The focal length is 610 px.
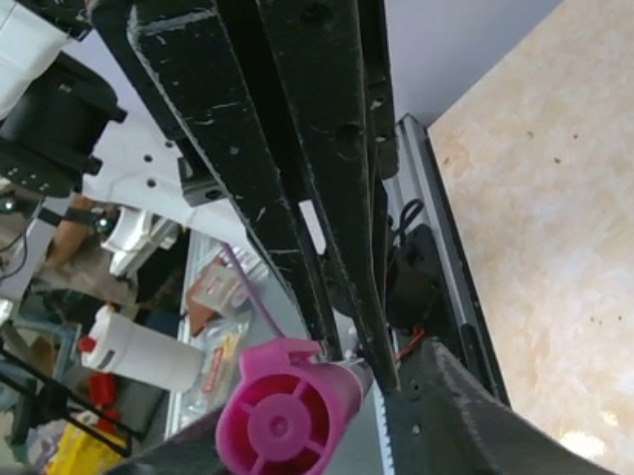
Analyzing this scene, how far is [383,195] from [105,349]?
740 mm

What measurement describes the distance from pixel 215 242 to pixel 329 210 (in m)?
1.02

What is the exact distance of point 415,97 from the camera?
0.80 meters

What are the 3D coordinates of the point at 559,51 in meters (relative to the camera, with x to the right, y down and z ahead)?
(0.258, -0.198, 0.629)

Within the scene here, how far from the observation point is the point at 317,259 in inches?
6.85

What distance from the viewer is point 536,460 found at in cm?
7.3

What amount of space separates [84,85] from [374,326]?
380 mm

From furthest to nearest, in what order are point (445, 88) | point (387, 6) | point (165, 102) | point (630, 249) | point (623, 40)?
point (445, 88)
point (387, 6)
point (623, 40)
point (630, 249)
point (165, 102)

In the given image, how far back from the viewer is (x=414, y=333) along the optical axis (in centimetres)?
59.3

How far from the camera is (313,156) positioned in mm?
162

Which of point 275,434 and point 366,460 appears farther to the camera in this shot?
point 366,460

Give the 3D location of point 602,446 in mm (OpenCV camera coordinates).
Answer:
(200, 147, 398)

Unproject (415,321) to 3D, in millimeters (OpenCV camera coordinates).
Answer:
(98, 83, 588)

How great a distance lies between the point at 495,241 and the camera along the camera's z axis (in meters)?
0.58

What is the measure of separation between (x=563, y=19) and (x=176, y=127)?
597mm

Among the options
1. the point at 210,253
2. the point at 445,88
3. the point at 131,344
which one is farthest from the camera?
the point at 210,253

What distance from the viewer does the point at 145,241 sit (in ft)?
4.97

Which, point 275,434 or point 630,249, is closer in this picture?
point 275,434

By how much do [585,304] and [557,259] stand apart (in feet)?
0.18

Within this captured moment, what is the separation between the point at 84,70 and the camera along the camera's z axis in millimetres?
478

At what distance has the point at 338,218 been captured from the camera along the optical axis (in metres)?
0.17

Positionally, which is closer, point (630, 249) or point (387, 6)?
point (630, 249)

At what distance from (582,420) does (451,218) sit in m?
0.29
